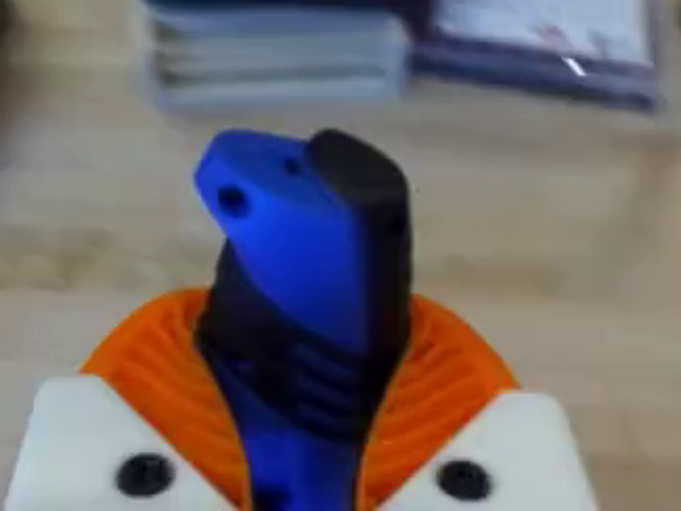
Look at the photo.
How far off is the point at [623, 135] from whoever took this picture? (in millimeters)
587 millimeters
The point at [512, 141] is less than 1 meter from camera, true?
yes
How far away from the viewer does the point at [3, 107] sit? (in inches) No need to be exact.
21 inches
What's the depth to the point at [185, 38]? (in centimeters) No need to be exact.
53 centimeters
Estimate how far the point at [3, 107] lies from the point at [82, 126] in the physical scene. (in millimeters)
61 millimeters
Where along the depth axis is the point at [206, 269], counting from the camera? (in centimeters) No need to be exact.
50 centimeters
